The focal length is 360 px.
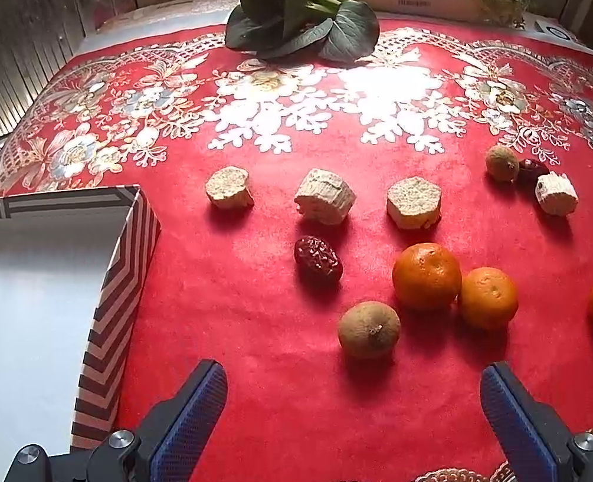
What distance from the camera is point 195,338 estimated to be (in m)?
0.173

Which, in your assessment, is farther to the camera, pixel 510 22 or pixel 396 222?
pixel 510 22

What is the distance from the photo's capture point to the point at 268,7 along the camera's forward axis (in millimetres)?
312

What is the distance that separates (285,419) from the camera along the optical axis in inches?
5.86

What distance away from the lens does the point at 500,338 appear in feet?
0.530

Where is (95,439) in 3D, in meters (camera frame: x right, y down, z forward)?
(-0.093, 0.083, 0.126)

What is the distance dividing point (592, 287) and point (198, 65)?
0.381 metres

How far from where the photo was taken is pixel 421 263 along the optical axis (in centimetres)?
15.9

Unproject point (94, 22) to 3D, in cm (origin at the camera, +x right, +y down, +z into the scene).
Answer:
(-39.5, -41.2, 51.4)

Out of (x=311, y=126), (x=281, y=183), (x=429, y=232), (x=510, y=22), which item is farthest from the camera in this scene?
(x=510, y=22)

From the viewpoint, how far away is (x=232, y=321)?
177 millimetres

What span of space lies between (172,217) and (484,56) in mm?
358

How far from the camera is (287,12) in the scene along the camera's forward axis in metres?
0.282

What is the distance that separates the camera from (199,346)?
17.0 cm

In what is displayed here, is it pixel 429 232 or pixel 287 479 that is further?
pixel 429 232

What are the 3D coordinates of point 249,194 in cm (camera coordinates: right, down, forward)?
(-2.7, -2.7, 21.0)

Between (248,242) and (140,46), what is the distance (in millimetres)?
342

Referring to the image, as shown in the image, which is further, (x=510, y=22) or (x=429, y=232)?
(x=510, y=22)

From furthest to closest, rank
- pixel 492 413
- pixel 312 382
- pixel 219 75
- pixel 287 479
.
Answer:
1. pixel 219 75
2. pixel 312 382
3. pixel 287 479
4. pixel 492 413

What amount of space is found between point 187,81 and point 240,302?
23.0 cm

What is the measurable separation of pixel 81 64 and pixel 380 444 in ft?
1.668

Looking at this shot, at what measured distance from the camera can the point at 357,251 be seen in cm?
19.6
